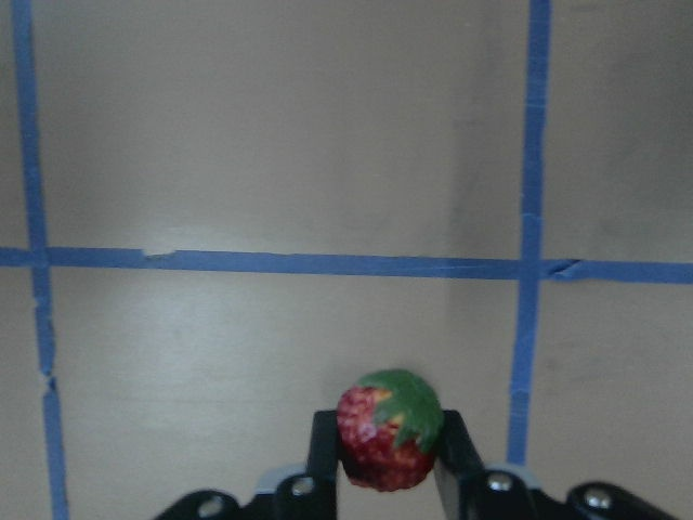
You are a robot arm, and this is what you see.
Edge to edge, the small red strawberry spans 2.9cm.
